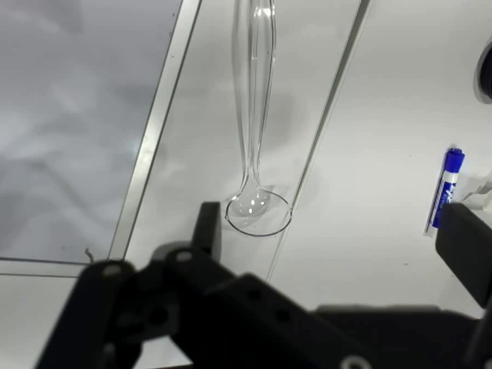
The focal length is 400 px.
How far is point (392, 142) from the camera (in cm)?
44.2
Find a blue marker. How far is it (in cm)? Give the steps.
Pixel: (445, 187)
Opposite edges: (432, 230), (457, 148)
Size in pixels = √((457 - 432)² + (230 - 148)²) = 86 px
Physical size ≈ 11.2 cm
Depth = focal length × physical size / size in pixels = 400 × 11.2 / 86 = 52.1 cm
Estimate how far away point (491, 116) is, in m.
0.51
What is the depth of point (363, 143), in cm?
42.1
